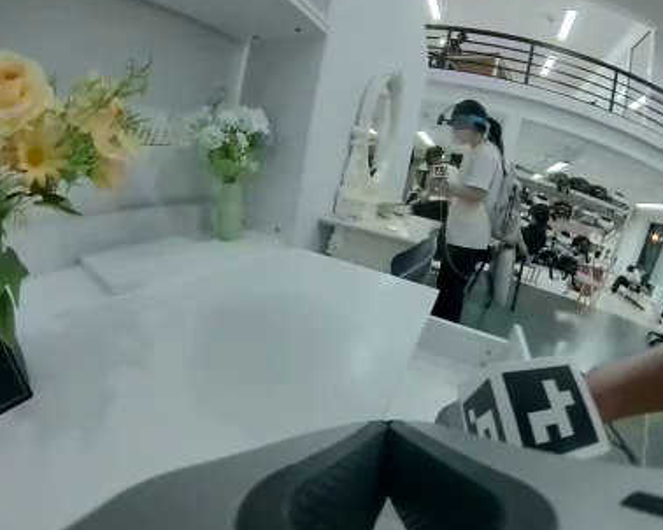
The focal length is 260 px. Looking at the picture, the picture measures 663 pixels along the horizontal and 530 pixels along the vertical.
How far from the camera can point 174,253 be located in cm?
50.9

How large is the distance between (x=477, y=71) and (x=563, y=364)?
4.79 m

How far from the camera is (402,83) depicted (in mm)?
1407

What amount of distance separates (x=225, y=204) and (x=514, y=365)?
0.61m

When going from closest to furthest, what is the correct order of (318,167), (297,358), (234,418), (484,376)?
(484,376) < (234,418) < (297,358) < (318,167)

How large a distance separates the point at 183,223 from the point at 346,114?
2.938 ft

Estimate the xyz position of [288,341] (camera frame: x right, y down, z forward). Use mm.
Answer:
(-50, 85, 293)

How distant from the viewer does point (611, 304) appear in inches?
106.78

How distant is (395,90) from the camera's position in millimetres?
1459

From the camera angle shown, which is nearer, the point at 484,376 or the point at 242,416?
the point at 484,376

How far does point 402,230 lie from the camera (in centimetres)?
120.2

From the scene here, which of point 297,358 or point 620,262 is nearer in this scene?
point 297,358

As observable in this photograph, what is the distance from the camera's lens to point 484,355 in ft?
1.53

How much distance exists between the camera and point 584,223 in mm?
2811

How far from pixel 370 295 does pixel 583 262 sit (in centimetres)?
438.7

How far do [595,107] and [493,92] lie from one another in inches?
58.76

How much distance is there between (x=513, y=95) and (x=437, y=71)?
3.856ft

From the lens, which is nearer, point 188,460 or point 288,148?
point 188,460

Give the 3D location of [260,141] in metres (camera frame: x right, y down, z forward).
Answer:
(-0.153, -0.257, 0.534)

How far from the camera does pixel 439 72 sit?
3310 mm

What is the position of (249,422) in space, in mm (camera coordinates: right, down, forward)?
(-67, 119, 184)

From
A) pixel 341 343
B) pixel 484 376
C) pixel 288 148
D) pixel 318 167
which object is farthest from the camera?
pixel 318 167

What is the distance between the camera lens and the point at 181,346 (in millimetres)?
259
